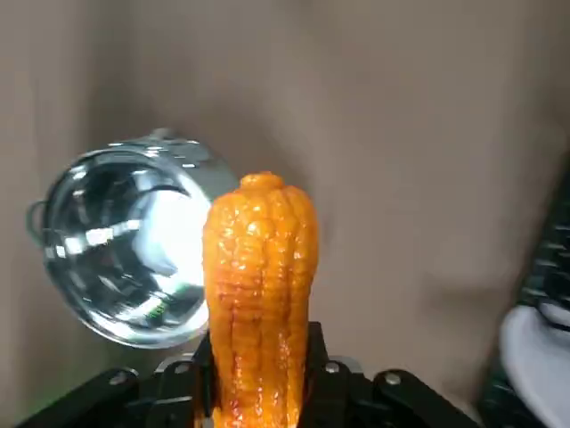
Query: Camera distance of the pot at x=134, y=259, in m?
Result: 0.425 m.
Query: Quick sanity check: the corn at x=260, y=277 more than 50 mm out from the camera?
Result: Yes.
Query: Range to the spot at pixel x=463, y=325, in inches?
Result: 18.6 in.
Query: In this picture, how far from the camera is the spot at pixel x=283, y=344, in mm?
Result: 121 mm.
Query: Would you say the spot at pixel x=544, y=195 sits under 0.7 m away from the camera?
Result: Yes.
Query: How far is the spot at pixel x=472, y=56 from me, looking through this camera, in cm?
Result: 40.5 cm.
